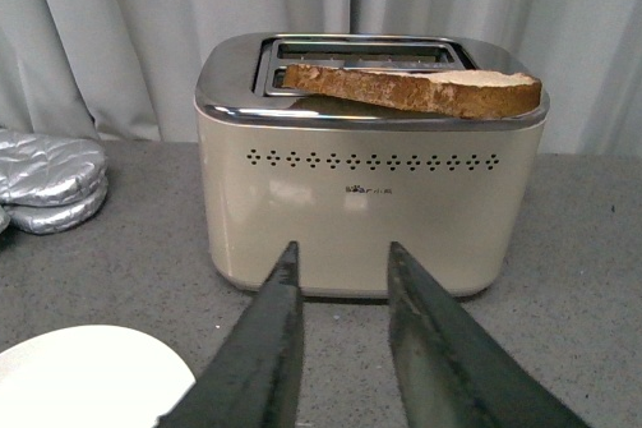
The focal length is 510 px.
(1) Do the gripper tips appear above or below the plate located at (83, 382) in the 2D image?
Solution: In the 2D image, the gripper tips are above the plate located at (83, 382).
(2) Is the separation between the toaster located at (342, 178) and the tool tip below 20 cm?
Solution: no
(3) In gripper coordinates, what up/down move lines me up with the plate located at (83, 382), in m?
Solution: The gripper's vertical error to the plate located at (83, 382), expressed in its own frame, is 0.26 m down.
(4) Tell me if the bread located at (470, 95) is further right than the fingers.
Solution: yes
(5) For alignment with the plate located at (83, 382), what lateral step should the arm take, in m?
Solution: 0.16 m left, more or less.
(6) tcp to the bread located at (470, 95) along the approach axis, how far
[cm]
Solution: I'd say 15 cm.
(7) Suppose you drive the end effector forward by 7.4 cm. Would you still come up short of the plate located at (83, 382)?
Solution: yes
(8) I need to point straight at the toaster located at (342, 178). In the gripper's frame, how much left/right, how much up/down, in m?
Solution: It's 0.03 m right and 0.13 m down in the gripper's frame.
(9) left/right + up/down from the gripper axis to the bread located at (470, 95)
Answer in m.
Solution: The alignment correction needed for the bread located at (470, 95) in the tool frame is 0.08 m right and 0.04 m down.
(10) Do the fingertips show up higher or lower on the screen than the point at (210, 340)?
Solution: In the 2D image, the fingertips appear higher than the point at (210, 340).
